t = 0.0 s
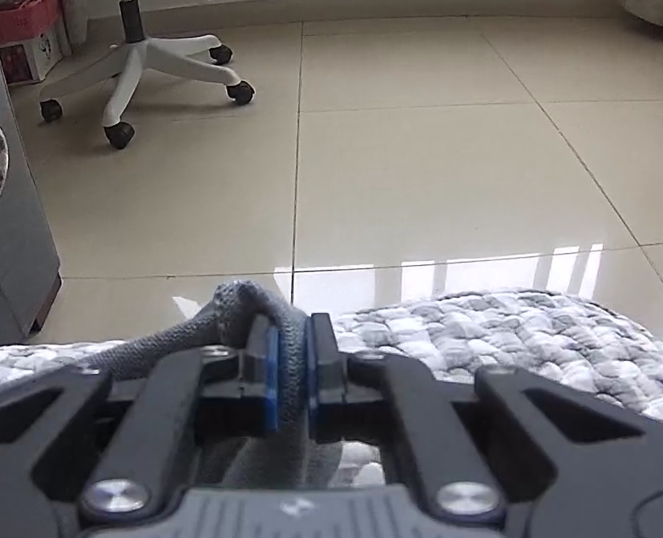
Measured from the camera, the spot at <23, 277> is 0.751 m away.
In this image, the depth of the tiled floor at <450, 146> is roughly 1.221 m.
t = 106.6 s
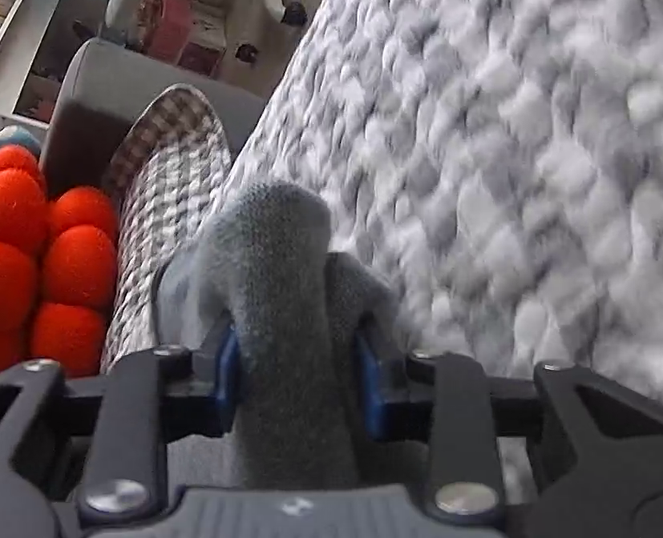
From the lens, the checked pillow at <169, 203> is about 0.734 m away.
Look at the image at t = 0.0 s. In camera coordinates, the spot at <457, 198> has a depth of 1.074 m.
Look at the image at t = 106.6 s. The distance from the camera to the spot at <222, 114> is 0.899 m.
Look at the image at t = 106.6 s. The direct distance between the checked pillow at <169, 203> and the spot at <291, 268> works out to 0.654 m.
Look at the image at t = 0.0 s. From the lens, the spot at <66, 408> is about 0.076 m away.
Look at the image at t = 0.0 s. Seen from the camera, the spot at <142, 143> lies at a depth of 1.276 m.
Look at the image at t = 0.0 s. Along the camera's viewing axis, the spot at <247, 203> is 1.084 m out.
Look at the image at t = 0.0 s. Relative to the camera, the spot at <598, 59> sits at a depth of 1.578 m.
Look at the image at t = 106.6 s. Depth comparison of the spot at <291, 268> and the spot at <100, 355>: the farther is the spot at <100, 355>.
